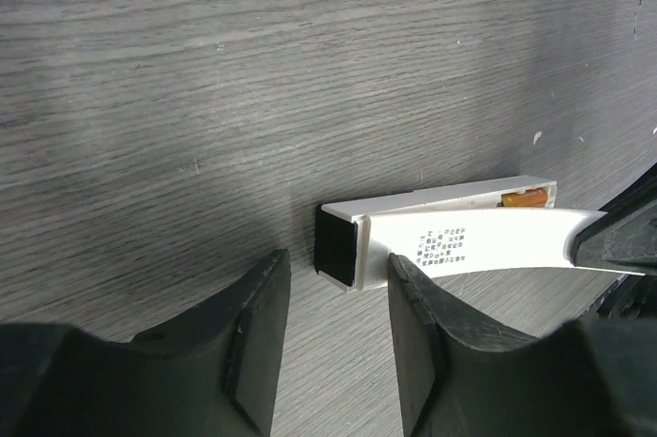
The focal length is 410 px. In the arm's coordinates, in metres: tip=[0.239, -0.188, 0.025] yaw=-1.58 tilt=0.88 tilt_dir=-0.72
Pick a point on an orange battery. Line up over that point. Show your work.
Orange battery: at (535, 194)
Going straight down, the gripper lands at: (335, 260)
Error right in the picture ≈ 0.123 m
Error up in the picture ≈ 0.011 m
Picture right, in the arm's axes = (cos(yaw), sin(yaw)) = (cos(-1.58), sin(-1.58)) = (-0.009, -1.000)
Picture up, in the arm's axes = (-sin(yaw), cos(yaw)) = (1.000, -0.009)
Move = error right × picture right + error up × picture up = 0.123 × (-0.009, -1.000) + 0.011 × (1.000, -0.009) = (0.010, -0.123) m
New position = tip + move = (0.239, -0.188) + (0.010, -0.123) = (0.249, -0.311) m
Length of the move = √(0.010² + (-0.123)²) = 0.123 m
Lined up already (within 0.02 m)? 0.123 ≥ 0.02, so no
